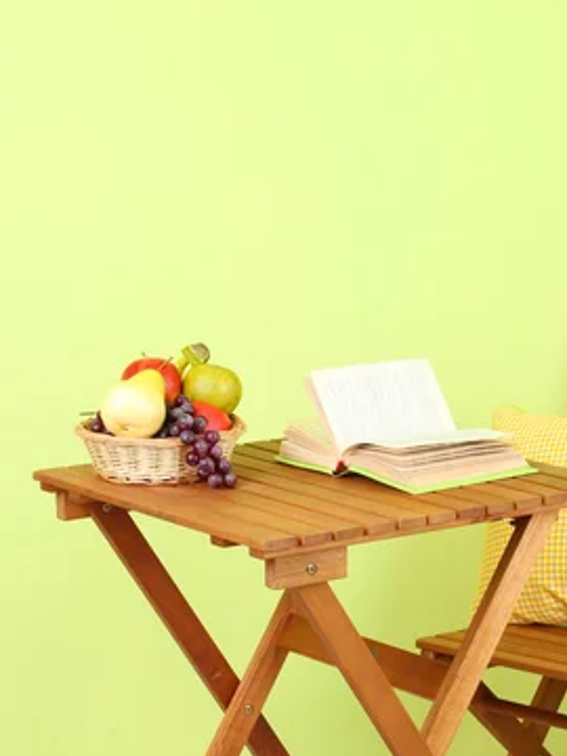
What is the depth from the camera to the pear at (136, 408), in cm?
268.4
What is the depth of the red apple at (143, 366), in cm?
276.8
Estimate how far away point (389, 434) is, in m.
2.818
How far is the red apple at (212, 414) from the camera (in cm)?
275.6
